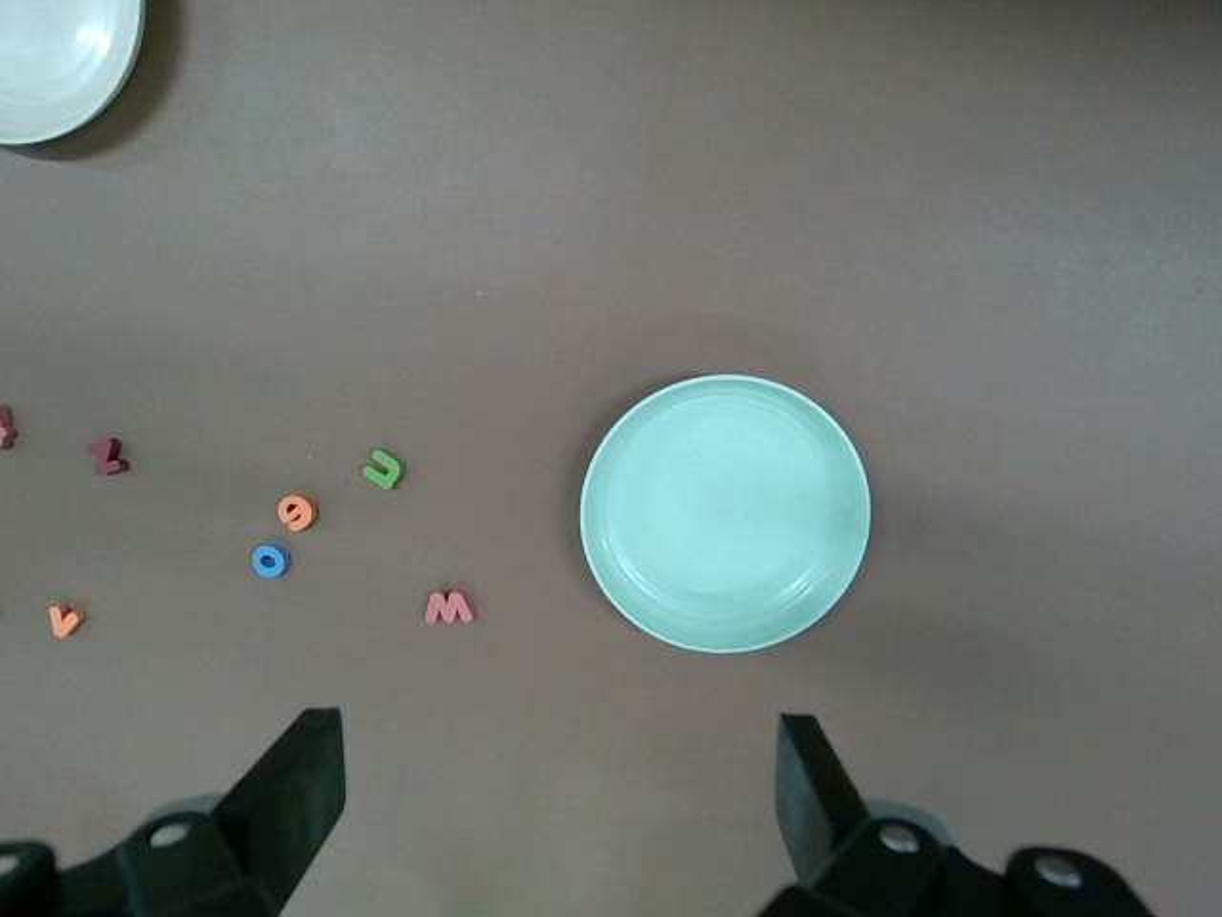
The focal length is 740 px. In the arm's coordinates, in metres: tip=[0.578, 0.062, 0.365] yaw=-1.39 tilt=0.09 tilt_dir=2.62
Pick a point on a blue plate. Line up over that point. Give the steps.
Blue plate: pixel (728, 491)
Where the gripper would land: (626, 451)
Gap right in the picture ≈ 0.072 m
Gap up in the picture ≈ -0.030 m
Picture right, in the arm's axes = (cos(yaw), sin(yaw)) = (cos(-1.39), sin(-1.39)) = (0.180, -0.984)
Picture up, in the arm's axes = (-sin(yaw), cos(yaw)) = (0.984, 0.180)
Move = gap right × picture right + gap up × picture up = 0.072 × (0.180, -0.984) + (-0.030) × (0.984, 0.180) = (-0.017, -0.076) m
New position = tip + move = (0.578, 0.062) + (-0.017, -0.076) = (0.561, -0.014) m
Length of the move = √((-0.017)² + (-0.076)²) = 0.078 m
Lined up already (within 0.02 m)? 0.078 ≥ 0.02, so no
